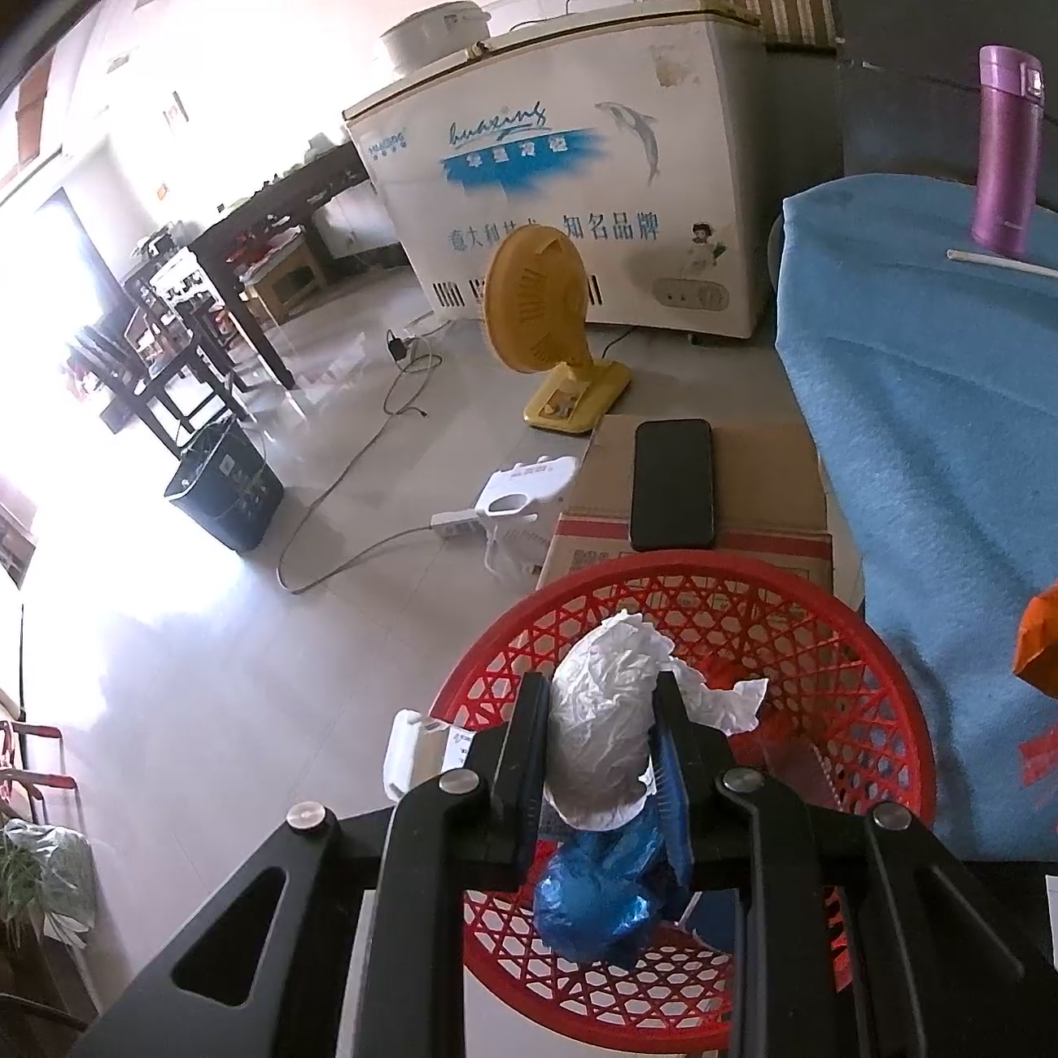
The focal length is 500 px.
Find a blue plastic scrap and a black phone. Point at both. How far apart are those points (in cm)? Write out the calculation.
Blue plastic scrap: pixel (601, 888), depth: about 19.5 cm
Black phone: pixel (672, 485), depth: about 42.9 cm
Offset across the image: about 22.5 cm
Depth offset = 42.9 - 19.5 = 23.4 cm
Distance = sqrt(offset across the image^2 + depth offset^2) = sqrt(22.5^2 + 23.4^2) = 32.5 cm
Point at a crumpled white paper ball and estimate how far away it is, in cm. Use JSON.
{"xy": [605, 725], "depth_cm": 10.1}
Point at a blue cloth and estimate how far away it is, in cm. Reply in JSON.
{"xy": [984, 456], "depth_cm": 18.0}
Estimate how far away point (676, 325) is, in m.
1.177
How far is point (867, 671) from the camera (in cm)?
20.6
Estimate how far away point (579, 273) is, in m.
0.982
